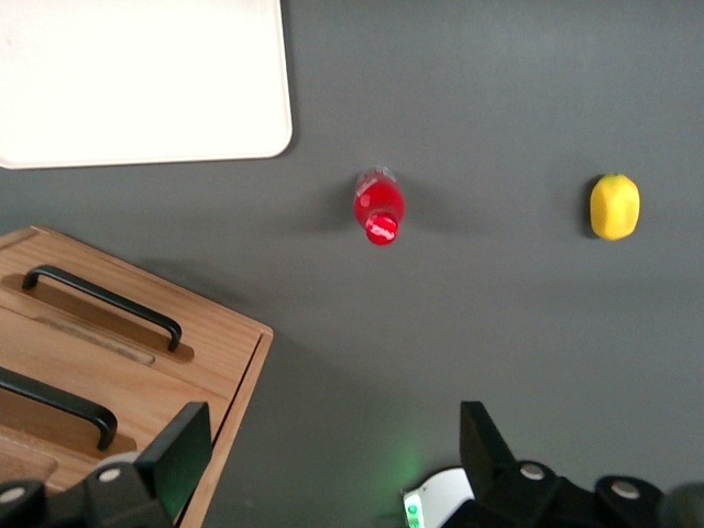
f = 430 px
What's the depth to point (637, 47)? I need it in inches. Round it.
19 inches

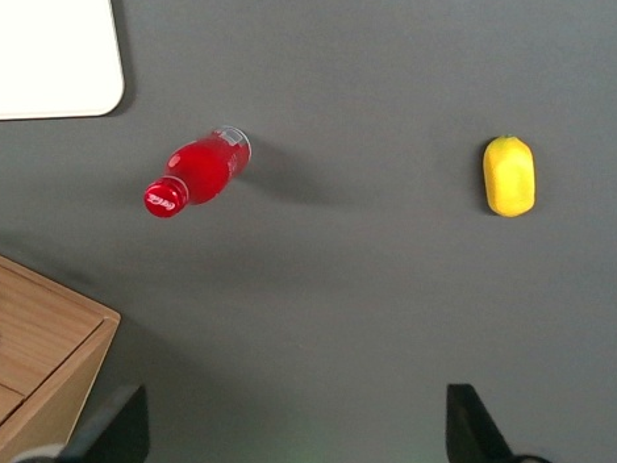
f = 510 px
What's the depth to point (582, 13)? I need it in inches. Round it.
18 inches

